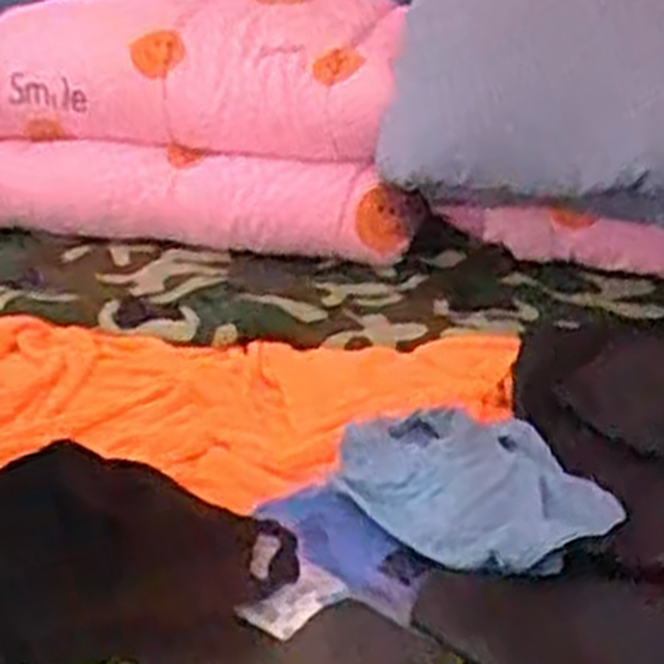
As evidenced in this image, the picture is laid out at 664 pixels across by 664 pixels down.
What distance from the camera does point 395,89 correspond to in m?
1.597

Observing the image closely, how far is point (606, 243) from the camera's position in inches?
58.79

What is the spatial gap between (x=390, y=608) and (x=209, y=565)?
14.1 centimetres

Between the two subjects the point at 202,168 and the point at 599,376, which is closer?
the point at 599,376

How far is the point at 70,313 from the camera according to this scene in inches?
60.14

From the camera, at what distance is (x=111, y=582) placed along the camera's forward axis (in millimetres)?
950

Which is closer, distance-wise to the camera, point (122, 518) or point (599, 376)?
point (122, 518)

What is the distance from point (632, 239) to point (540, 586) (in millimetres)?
634

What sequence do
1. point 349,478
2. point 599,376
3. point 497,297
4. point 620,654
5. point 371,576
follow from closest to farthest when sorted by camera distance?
1. point 620,654
2. point 371,576
3. point 349,478
4. point 599,376
5. point 497,297

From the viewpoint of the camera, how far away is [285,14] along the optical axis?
1.717 m

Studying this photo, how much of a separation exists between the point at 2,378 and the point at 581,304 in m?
0.674

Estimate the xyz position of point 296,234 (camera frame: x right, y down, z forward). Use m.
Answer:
(-0.048, -0.133, 1.723)

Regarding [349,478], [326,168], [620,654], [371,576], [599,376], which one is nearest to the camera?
[620,654]

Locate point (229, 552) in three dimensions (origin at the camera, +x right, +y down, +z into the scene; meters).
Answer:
(-0.078, 0.169, 0.973)

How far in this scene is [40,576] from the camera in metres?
0.949

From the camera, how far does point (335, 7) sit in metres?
1.843

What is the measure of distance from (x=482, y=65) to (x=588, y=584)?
816mm

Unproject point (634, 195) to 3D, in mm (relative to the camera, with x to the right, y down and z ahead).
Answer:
(345, -156, 1416)

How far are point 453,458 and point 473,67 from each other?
655 mm

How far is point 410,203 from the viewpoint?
159.5 cm

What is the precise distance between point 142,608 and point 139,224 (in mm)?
940

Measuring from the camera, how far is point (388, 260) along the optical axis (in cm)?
165.3
